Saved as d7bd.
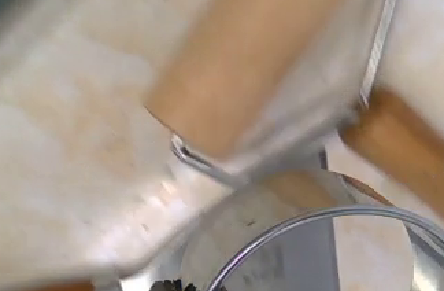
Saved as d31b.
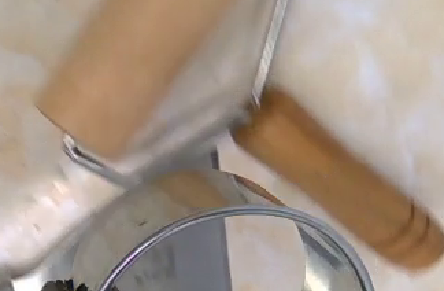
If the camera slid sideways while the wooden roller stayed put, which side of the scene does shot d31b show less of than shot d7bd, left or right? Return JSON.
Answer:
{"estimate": "left"}
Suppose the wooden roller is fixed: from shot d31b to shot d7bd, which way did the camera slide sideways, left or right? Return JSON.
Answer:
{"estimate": "left"}
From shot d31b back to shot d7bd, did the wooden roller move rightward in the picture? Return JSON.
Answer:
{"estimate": "yes"}
